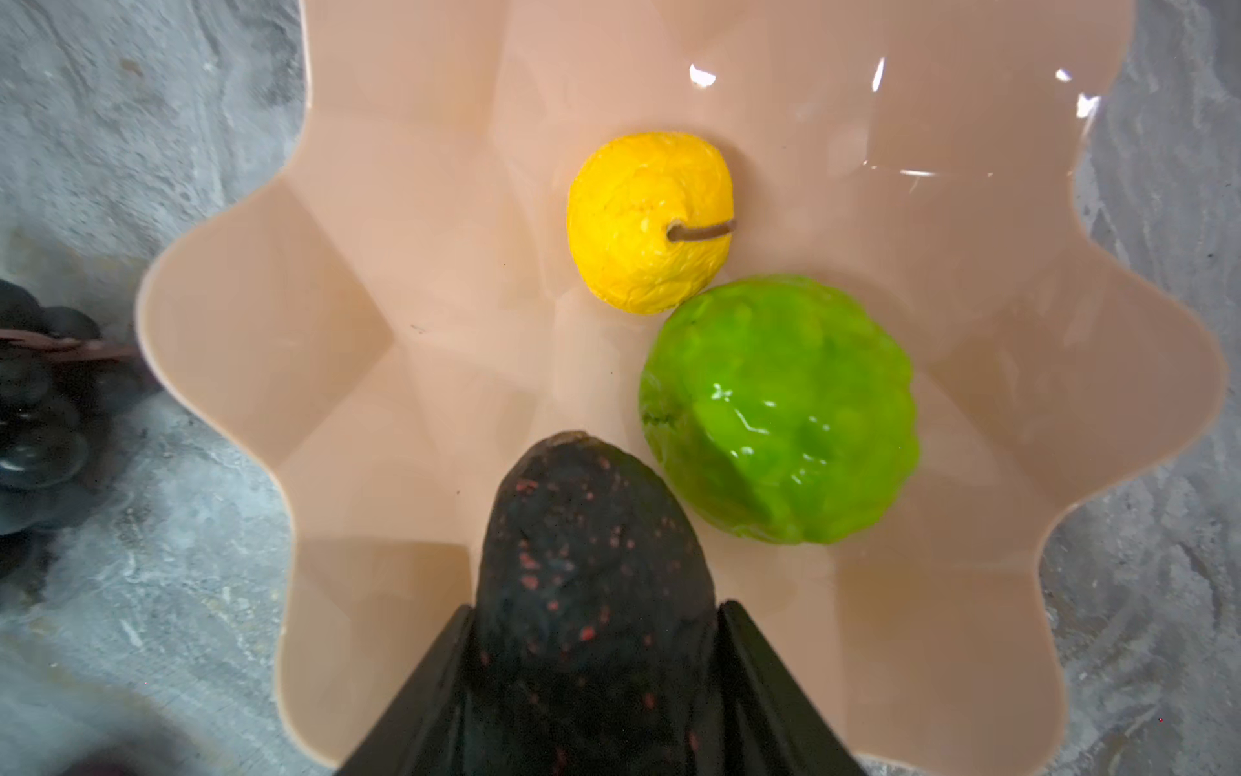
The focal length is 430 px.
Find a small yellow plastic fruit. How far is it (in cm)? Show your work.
Position in the image: (652, 184)
Endpoints: (567, 223), (731, 223)
Apparent span = 731 - 567 = 164 px
True span: about 4.3 cm
Depth = focal length * true span / apparent span = 430 * 4.3 / 164 = 11.3 cm
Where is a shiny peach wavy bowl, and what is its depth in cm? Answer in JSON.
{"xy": [372, 321], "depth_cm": 13.2}
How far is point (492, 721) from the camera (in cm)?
7.1
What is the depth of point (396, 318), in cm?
13.7
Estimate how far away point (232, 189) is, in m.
0.162
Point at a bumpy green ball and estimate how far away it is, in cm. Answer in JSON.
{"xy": [773, 394], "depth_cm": 9.9}
